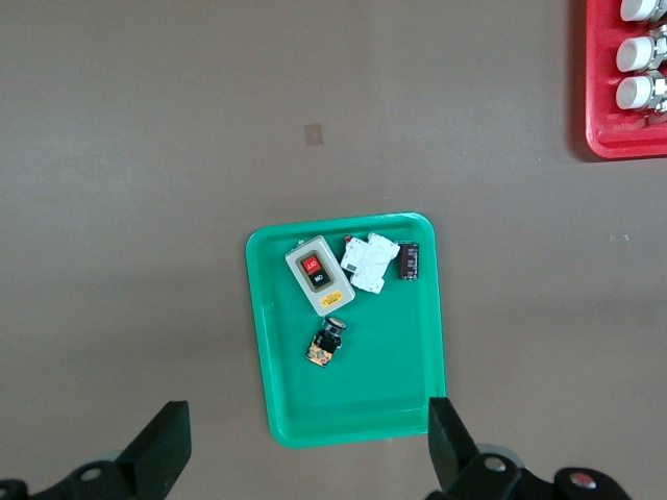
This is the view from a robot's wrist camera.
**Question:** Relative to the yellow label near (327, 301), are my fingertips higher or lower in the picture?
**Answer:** The fingertips are lower in the picture.

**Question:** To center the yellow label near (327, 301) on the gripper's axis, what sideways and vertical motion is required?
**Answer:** You'd move 0.3 cm to the left and 3.5 cm down.

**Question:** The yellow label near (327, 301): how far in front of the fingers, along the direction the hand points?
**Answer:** Roughly 38.0 cm ahead of the tips.

